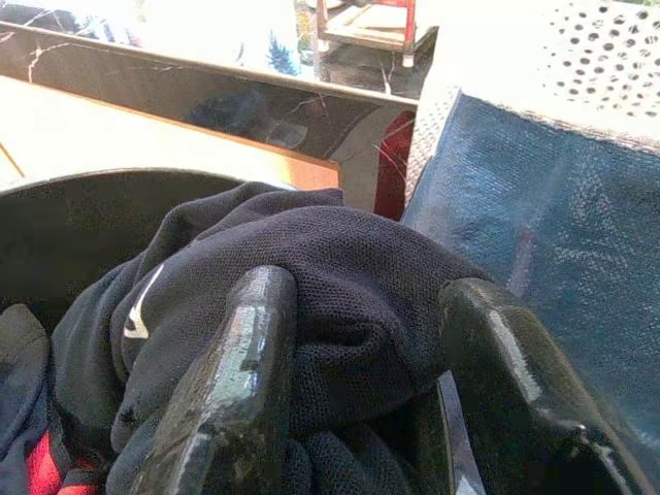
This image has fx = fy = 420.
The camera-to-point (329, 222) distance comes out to 11.9 cm.
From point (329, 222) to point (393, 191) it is 37.0 cm.
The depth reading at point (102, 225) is 22.6 cm.
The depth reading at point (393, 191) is 47.7 cm.
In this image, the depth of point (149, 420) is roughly 10.6 cm.
